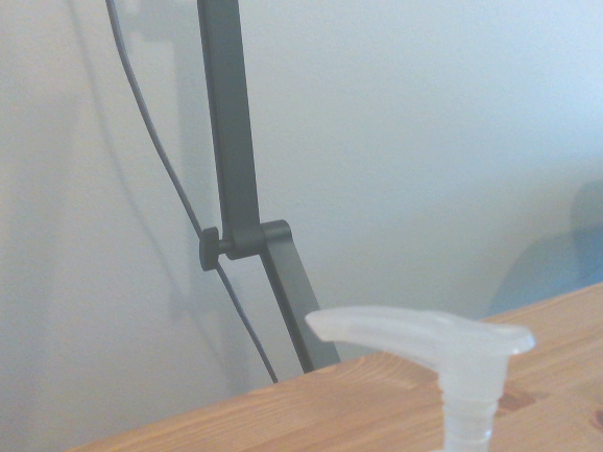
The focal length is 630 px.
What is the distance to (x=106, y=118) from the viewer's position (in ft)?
2.031

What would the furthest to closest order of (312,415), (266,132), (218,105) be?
(266,132), (218,105), (312,415)

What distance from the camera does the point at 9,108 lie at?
57.6cm

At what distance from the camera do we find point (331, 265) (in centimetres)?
81.6

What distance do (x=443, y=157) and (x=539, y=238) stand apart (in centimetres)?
26.9

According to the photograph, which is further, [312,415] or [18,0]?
[18,0]

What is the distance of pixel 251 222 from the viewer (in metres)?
0.528

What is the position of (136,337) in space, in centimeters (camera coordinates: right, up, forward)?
(-18.9, -12.8, 72.3)

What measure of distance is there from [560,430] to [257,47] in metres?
0.465

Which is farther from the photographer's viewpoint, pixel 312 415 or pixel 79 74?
pixel 79 74

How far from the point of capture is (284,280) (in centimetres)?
51.5

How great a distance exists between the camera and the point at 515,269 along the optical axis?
0.996 m

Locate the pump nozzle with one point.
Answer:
[434,339]

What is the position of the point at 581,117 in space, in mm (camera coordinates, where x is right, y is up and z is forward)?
(411, 159, 934)

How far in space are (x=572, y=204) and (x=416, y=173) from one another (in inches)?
12.96

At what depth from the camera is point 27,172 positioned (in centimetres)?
60.3

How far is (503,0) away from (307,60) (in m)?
0.278

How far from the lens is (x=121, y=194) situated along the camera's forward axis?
652 mm
